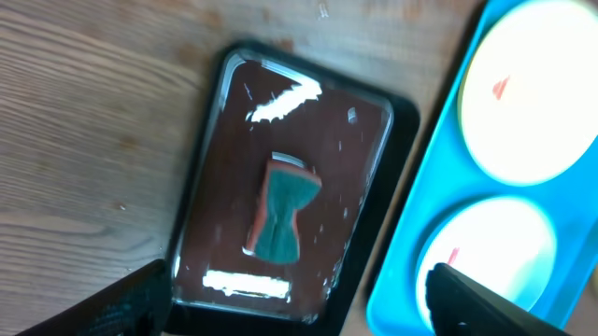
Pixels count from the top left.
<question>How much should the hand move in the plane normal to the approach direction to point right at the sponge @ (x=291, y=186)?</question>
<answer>Left by 7 millimeters, down by 67 millimeters</answer>
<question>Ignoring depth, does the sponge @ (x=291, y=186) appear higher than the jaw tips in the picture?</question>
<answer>Yes</answer>
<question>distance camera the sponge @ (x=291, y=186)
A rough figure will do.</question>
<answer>283 millimeters</answer>
